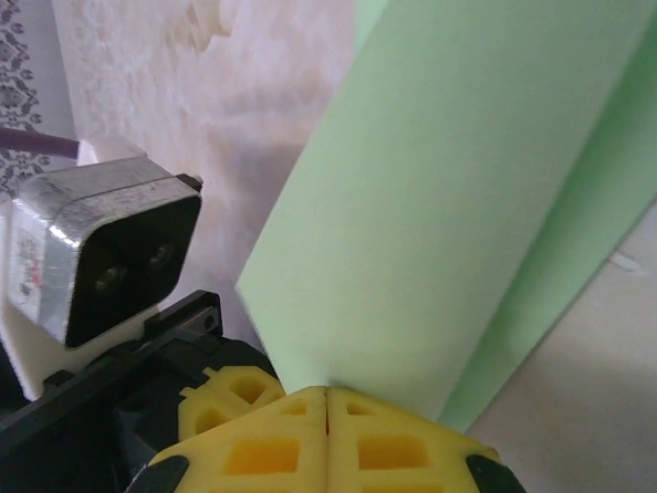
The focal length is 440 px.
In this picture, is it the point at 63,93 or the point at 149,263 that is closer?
the point at 149,263

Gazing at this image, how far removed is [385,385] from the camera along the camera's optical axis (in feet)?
0.322

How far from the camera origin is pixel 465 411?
96 mm

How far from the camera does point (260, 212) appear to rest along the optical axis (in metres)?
0.165

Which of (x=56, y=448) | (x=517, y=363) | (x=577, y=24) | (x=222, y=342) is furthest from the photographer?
(x=222, y=342)

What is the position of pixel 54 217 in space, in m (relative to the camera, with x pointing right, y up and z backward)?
(-0.061, 0.007, -0.095)

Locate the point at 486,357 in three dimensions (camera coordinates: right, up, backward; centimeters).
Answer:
(3.2, -2.3, -8.8)

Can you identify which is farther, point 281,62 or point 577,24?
point 281,62

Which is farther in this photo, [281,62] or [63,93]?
[63,93]

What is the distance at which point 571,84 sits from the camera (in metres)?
0.065

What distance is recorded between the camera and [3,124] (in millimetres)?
589

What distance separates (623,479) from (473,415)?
0.094 ft

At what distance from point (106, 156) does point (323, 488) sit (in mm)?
121

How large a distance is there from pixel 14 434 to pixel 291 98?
11.8cm

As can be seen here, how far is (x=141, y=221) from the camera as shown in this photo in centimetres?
10.8

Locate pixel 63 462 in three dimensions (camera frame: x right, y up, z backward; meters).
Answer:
(-0.073, -0.059, -0.117)

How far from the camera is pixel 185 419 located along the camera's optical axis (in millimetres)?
122

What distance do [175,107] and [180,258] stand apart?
0.120 meters

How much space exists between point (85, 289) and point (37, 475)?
52mm

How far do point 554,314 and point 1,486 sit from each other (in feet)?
0.425

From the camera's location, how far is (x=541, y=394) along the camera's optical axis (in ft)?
0.267

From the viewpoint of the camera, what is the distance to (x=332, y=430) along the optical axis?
0.234 ft

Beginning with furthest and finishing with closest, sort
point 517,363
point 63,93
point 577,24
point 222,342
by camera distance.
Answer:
point 63,93, point 222,342, point 517,363, point 577,24
